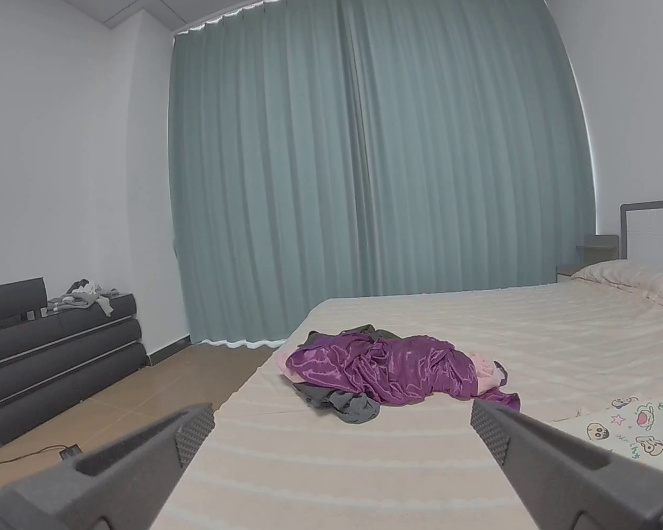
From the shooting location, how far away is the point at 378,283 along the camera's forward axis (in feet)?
6.051

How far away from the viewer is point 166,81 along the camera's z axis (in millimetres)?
1940

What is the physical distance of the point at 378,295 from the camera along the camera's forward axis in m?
1.849

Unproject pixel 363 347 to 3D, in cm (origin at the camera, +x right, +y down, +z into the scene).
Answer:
(7.5, 19.1, 62.1)

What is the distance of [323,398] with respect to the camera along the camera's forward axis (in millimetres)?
496

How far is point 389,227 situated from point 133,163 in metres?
1.898

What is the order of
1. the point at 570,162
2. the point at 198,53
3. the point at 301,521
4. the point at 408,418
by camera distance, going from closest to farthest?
the point at 301,521, the point at 408,418, the point at 570,162, the point at 198,53

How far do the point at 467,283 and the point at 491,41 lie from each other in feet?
6.024

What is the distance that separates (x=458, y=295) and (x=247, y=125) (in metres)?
1.876

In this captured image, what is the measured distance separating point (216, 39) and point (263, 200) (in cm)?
156.2

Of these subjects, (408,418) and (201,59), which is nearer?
(408,418)

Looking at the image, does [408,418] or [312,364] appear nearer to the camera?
[408,418]

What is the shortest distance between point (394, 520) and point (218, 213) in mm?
2140

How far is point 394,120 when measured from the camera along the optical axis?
5.644 ft

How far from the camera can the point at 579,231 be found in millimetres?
1595

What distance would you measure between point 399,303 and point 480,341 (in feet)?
2.018

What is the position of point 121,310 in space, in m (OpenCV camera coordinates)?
(-1.393, 0.294, 1.547)

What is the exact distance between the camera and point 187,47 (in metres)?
1.929

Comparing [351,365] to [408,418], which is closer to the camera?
[408,418]

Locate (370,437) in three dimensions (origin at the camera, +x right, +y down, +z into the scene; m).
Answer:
(0.067, 0.299, 0.425)

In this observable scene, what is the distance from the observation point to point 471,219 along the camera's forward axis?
5.581 feet

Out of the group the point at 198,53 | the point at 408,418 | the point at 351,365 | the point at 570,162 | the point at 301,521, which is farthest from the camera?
the point at 198,53

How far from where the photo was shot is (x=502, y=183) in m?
1.632
